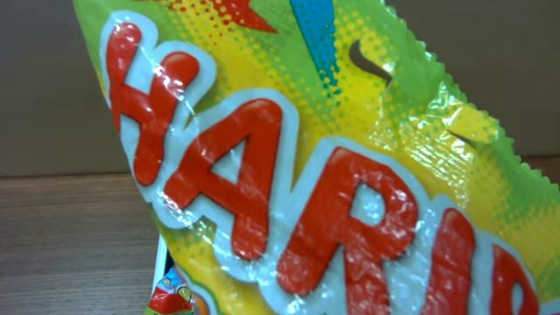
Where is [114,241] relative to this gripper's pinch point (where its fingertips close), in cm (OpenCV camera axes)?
(-14.9, 4.3, 16.3)

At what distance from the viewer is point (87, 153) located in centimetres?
27.2

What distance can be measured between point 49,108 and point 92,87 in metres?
0.049

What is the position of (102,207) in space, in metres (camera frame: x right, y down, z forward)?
(-0.172, 0.051, 0.277)

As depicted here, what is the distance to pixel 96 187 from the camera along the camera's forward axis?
291 mm

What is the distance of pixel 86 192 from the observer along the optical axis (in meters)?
0.288

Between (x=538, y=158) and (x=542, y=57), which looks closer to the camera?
(x=542, y=57)

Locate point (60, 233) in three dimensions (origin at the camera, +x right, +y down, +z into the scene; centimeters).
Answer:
(-20.4, 7.2, 26.4)

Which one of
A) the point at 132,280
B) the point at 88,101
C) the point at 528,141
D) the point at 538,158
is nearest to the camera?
the point at 88,101

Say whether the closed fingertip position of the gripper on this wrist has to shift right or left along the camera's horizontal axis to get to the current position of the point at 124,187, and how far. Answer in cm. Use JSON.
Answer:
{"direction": "left", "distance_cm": 15.6}

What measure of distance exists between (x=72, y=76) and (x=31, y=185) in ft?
0.569

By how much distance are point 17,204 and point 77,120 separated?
0.432 ft

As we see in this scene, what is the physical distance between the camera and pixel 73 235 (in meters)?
0.262

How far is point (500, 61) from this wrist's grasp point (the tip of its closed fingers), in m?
0.207

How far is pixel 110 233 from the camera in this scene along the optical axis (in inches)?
10.33

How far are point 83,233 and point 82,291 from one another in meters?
0.054

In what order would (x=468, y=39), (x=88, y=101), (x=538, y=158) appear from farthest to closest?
(x=538, y=158)
(x=88, y=101)
(x=468, y=39)

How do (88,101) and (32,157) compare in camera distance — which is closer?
(88,101)

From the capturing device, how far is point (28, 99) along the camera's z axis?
0.214m

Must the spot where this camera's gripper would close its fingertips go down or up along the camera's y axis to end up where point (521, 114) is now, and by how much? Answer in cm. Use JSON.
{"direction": "up", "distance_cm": 7.0}

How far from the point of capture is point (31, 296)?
234 millimetres

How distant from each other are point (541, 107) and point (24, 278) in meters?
0.453

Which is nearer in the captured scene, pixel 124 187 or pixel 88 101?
pixel 88 101

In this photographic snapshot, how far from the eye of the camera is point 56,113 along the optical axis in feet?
0.746

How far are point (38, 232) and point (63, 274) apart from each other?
0.183 ft

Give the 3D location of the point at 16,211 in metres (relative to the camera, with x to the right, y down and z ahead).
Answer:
(-0.259, 0.054, 0.278)

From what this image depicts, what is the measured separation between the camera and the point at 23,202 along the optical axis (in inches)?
11.18
